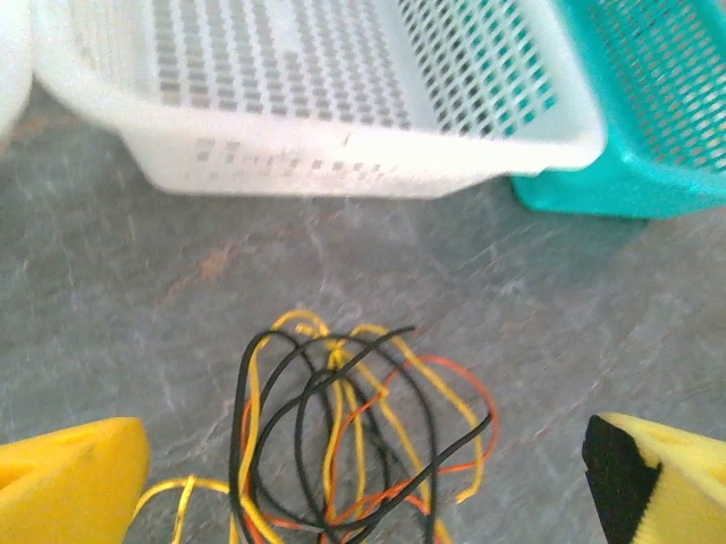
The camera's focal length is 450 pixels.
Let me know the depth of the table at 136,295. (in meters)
I'd say 0.213 m.
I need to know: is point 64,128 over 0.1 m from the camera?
yes
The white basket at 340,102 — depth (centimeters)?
About 30.5 cm.
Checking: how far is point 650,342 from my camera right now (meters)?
About 0.360 m from the camera.
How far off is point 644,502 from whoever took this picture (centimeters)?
Depth: 7.4 cm.
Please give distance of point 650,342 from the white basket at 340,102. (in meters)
Estimated: 0.310 m.
